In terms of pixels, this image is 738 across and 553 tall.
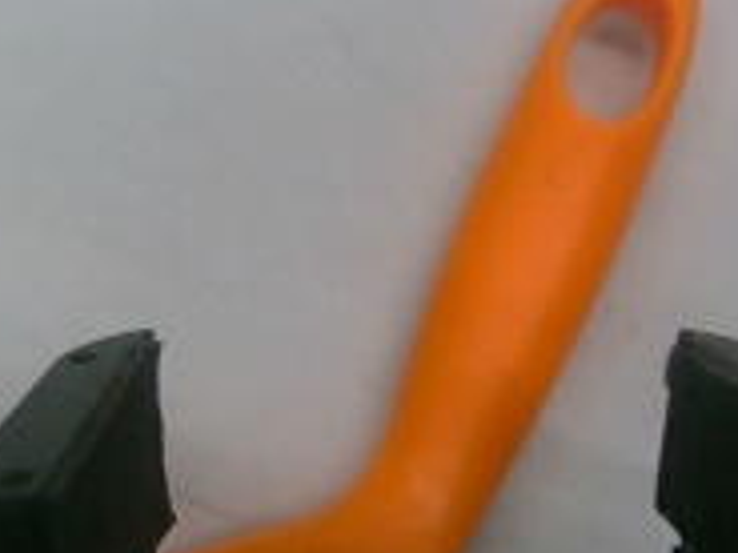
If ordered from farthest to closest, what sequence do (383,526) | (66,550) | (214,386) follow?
(214,386) → (383,526) → (66,550)

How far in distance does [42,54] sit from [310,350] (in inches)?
2.87

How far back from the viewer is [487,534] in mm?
141

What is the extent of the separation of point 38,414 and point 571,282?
0.085 meters

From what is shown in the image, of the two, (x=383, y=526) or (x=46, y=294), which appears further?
(x=46, y=294)

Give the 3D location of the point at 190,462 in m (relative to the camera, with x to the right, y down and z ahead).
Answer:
(-0.030, 0.031, 0.144)

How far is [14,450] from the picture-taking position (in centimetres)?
7.1

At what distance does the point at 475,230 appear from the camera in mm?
139

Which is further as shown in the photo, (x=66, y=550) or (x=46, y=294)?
(x=46, y=294)

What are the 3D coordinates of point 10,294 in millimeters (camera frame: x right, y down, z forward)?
(-63, 3, 150)

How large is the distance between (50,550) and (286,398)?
8.2 cm

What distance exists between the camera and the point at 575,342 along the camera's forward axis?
0.138m

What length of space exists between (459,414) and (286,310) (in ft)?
0.118

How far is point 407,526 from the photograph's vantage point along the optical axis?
0.414 feet

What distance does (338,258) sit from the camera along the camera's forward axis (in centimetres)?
15.0

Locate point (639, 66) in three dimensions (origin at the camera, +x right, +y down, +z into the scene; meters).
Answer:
(0.045, -0.035, 0.151)

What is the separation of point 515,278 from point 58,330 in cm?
7.8

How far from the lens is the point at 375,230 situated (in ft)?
0.497

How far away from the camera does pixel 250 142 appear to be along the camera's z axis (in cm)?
15.5

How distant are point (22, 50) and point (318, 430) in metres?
0.087

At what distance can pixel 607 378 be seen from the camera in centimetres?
14.6

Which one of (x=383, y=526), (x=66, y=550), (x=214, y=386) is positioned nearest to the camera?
(x=66, y=550)
